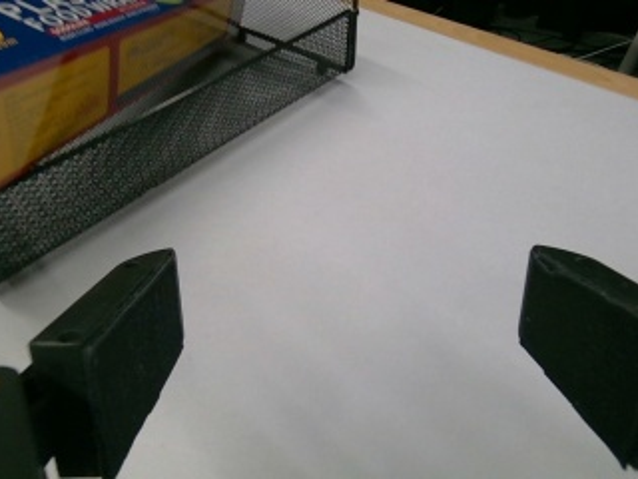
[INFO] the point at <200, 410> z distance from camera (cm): 19
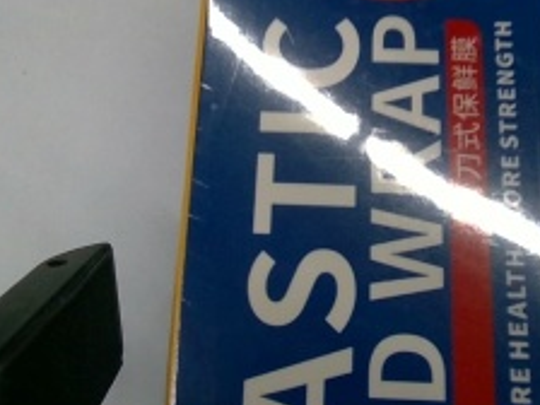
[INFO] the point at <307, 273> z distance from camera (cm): 7
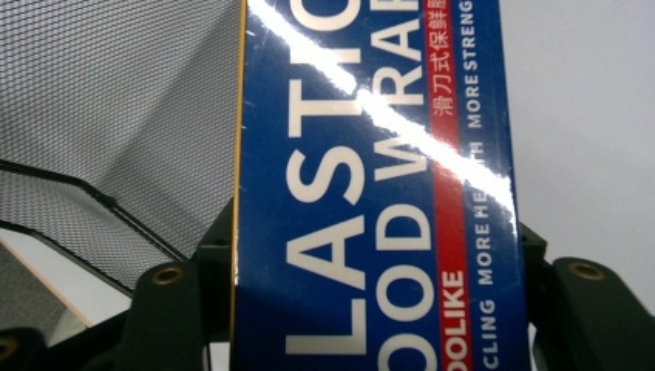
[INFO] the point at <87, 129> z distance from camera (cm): 30
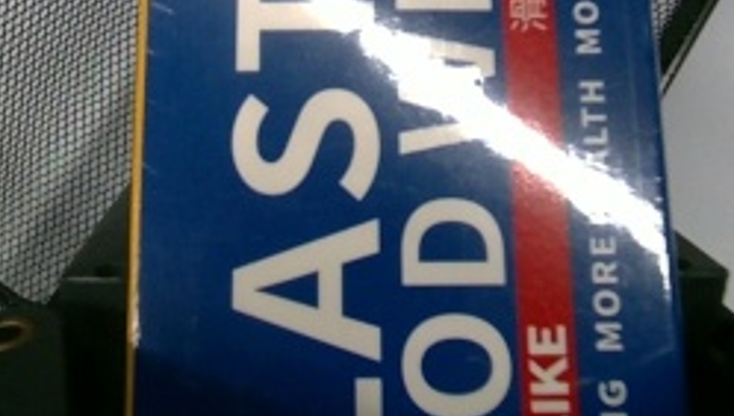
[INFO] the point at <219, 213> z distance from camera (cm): 7
